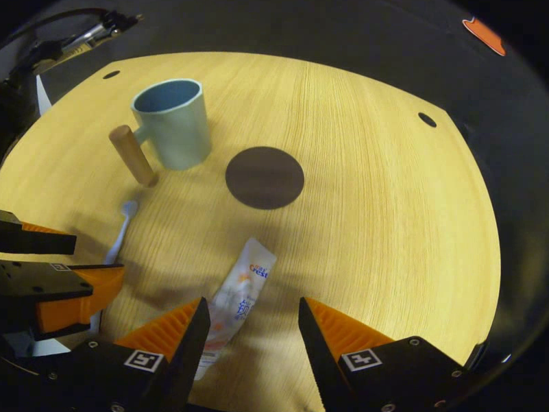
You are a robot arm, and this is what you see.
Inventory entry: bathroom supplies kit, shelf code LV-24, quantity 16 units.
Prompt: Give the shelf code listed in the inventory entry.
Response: Shelf code LV-24

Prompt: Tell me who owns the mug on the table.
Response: Can't tell from the photo.

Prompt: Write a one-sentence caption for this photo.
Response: A robot gripper reaches over a light wooden table holding a mug, a toothbrush and a tube of toothpaste.

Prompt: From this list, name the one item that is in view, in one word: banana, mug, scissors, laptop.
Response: Mug

Prompt: Which is farther from the spot the photo was taken from, the toothpaste located at (236, 300) or pixel (184, 382)?
Response: The toothpaste located at (236, 300).

Prompt: Compute the depth of pixel (343, 382) in camera coordinates. Use centimeters.
Response: About 5.8 centimetres.

